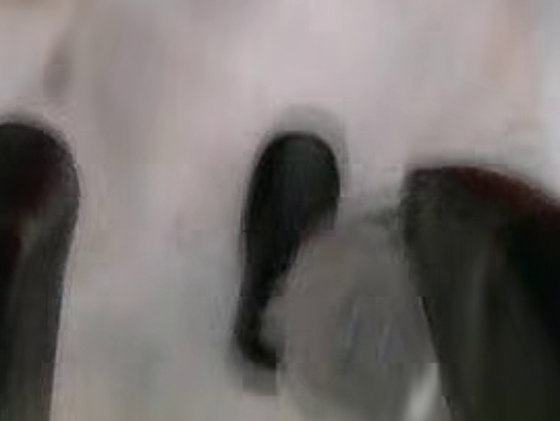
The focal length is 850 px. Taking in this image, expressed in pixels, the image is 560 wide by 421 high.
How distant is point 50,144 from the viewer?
9.3 centimetres

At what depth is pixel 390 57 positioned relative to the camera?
0.629 metres

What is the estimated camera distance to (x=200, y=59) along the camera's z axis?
62.1 cm

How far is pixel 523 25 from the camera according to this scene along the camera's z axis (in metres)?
0.633

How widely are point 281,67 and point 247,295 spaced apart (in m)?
0.170

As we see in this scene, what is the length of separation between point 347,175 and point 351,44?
0.097 metres

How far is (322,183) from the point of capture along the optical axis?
24.29 inches

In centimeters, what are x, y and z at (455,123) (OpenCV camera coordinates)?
(12.8, -6.6, 63.7)

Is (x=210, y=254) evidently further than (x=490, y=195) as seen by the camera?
Yes

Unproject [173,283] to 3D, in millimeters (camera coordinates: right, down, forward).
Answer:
(-80, 53, 634)

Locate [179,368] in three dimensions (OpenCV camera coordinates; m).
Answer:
(-0.076, 0.117, 0.640)

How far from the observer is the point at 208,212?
63.2 centimetres

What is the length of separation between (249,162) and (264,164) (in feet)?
0.044

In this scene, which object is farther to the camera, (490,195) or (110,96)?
(110,96)

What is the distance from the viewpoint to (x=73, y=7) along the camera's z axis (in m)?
0.612

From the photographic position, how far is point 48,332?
93mm

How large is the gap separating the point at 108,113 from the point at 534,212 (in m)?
0.564

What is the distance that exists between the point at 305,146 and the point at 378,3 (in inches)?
4.71

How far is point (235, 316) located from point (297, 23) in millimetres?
223

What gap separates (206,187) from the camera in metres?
0.630
